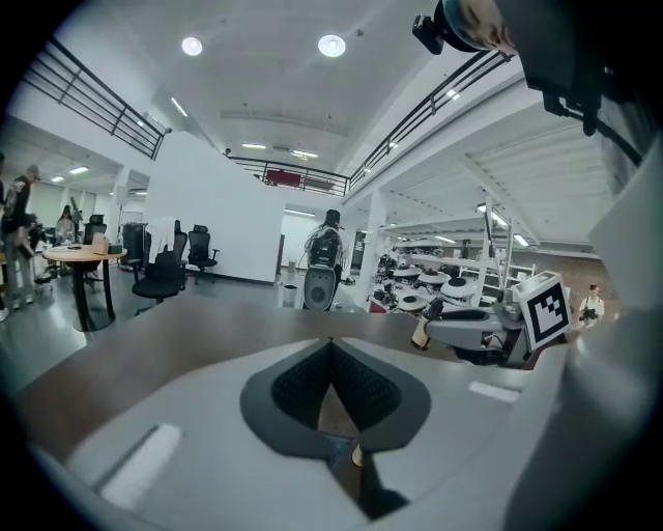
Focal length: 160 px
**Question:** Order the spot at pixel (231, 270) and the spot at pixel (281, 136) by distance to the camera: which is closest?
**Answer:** spot at pixel (231, 270)

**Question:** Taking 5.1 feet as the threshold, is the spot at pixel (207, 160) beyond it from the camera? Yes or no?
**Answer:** Yes

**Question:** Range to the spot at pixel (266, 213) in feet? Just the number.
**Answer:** 11.1

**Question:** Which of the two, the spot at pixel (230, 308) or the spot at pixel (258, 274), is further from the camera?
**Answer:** spot at pixel (258, 274)

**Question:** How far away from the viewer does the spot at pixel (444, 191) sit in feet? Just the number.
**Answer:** 8.6

